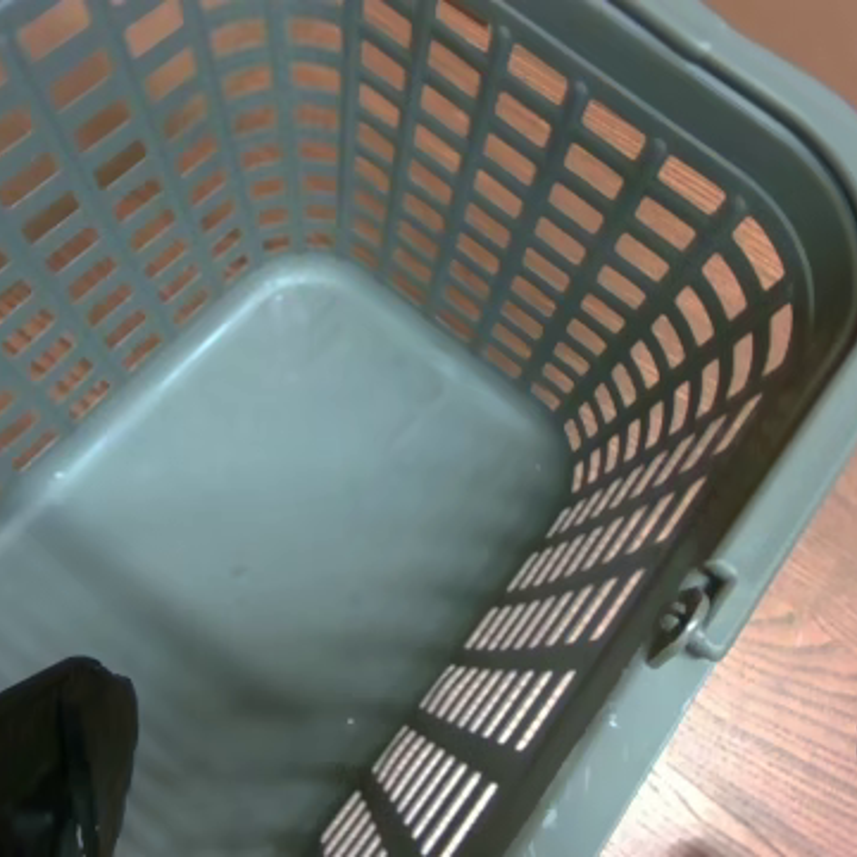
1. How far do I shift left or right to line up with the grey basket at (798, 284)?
Right 97 mm
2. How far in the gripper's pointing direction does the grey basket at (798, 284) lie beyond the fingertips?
167 mm
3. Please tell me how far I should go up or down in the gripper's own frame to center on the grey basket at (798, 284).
Up 7 mm
